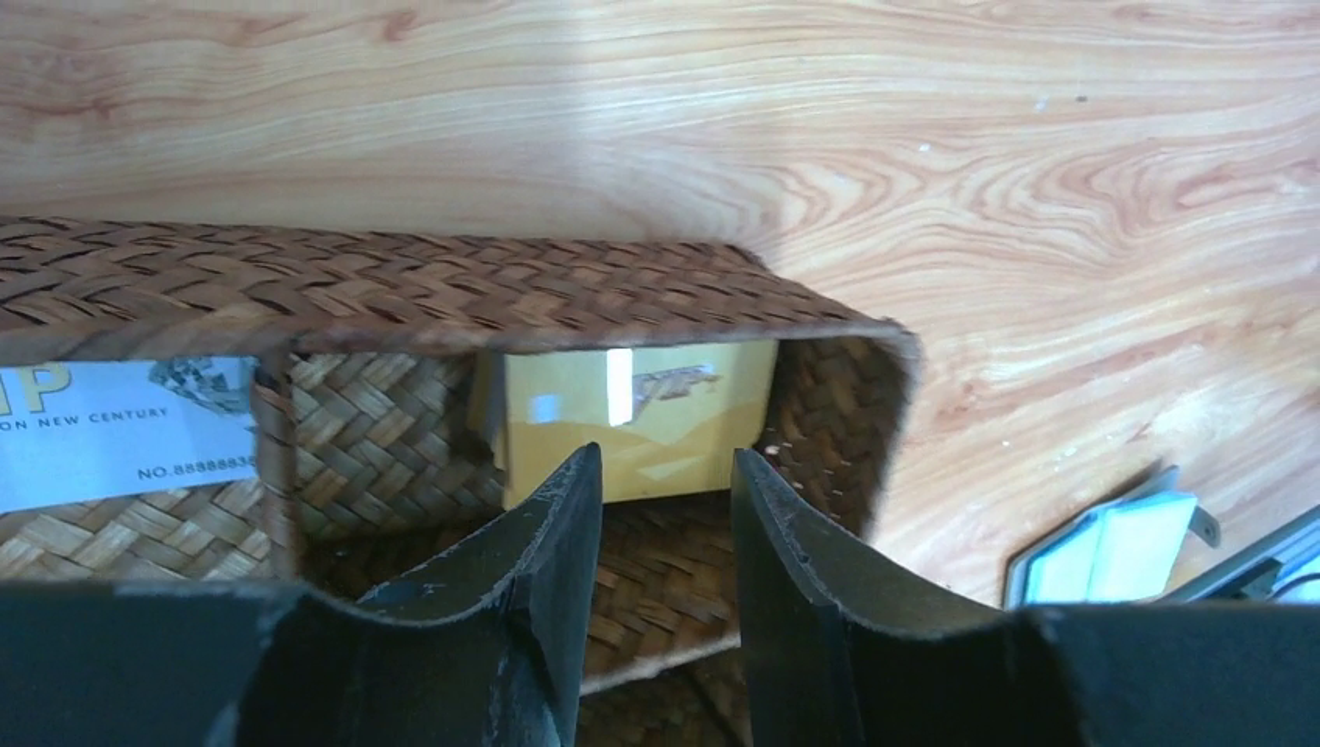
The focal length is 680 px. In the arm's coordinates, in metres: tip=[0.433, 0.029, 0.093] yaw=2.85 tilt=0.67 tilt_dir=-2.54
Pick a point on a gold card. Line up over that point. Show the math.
Gold card: at (638, 411)
Going straight down, the gripper lands at: (586, 380)
Gap right in the image ≈ 0.017 m
Gap up in the image ≈ -0.014 m
Image right, in the arm's axes = (cos(yaw), sin(yaw)) = (cos(2.85), sin(2.85)) = (-0.958, 0.287)
Image up, in the arm's axes = (-sin(yaw), cos(yaw)) = (-0.287, -0.958)
Move = gap right * image right + gap up * image up = 0.017 * (-0.958, 0.287) + (-0.014) * (-0.287, -0.958) = (-0.012, 0.018) m
Goal = tip + move = (0.433, 0.029) + (-0.012, 0.018) = (0.421, 0.047) m
Distance to move = sqrt((-0.012)^2 + 0.018^2) = 0.022 m
Lined up already (within 0.02 m)? 0.022 >= 0.02, so no
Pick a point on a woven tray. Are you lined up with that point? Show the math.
Woven tray: at (469, 287)
Going straight down, the gripper lands at: (586, 380)
Gap right in the image ≈ -0.034 m
Gap up in the image ≈ 0.036 m
Image right, in the arm's axes = (cos(yaw), sin(yaw)) = (cos(2.85), sin(2.85)) = (-0.958, 0.287)
Image up, in the arm's axes = (-sin(yaw), cos(yaw)) = (-0.287, -0.958)
Move = gap right * image right + gap up * image up = -0.034 * (-0.958, 0.287) + 0.036 * (-0.287, -0.958) = (0.022, -0.044) m
Goal = tip + move = (0.433, 0.029) + (0.022, -0.044) = (0.455, -0.015) m
Distance to move = sqrt(0.022^2 + (-0.044)^2) = 0.049 m
Lined up (within 0.02 m)? 0.049 >= 0.02, so no
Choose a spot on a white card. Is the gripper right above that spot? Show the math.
White card: at (125, 428)
Going straight down, the gripper lands at: (586, 380)
Gap right in the image ≈ -0.110 m
Gap up in the image ≈ 0.000 m
Image right, in the arm's axes = (cos(yaw), sin(yaw)) = (cos(2.85), sin(2.85)) = (-0.958, 0.287)
Image up, in the arm's axes = (-sin(yaw), cos(yaw)) = (-0.287, -0.958)
Move = gap right * image right + gap up * image up = -0.110 * (-0.958, 0.287) + 0.000 * (-0.287, -0.958) = (0.105, -0.032) m
Goal = tip + move = (0.433, 0.029) + (0.105, -0.032) = (0.538, -0.003) m
Distance to move = sqrt(0.105^2 + (-0.032)^2) = 0.110 m
Lined up (within 0.02 m)? 0.110 >= 0.02, so no
